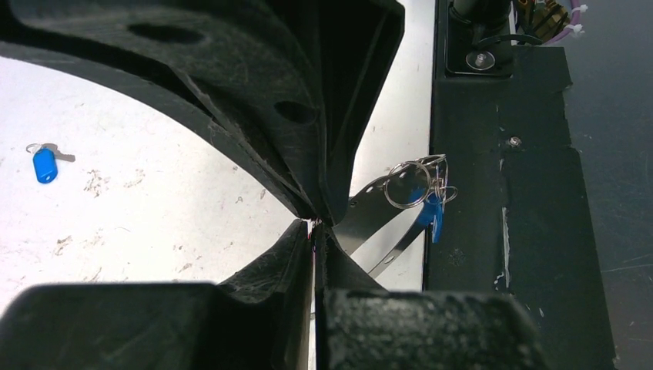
Is the blue key @ (x=46, y=171) less than 20cm from where the fingers end?
=> no
